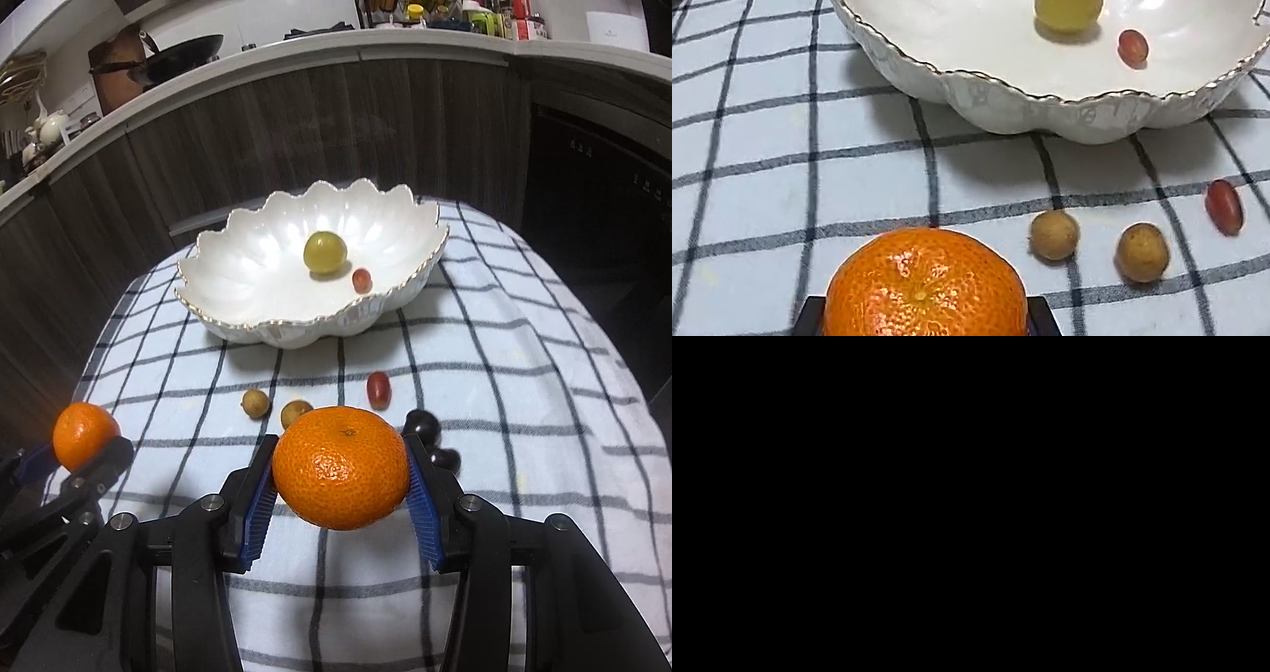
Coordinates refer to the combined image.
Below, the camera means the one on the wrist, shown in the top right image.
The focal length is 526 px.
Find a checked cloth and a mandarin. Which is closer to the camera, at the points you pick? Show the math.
Checked cloth: pixel (726, 142), depth ≈ 29.2 cm
Mandarin: pixel (926, 326), depth ≈ 9.1 cm
Comparison: 9.1 < 29.2
Answer: mandarin
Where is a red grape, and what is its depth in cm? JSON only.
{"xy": [1132, 46], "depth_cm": 30.9}
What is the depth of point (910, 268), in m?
0.10
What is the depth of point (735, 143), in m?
0.29
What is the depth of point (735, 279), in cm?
22.9
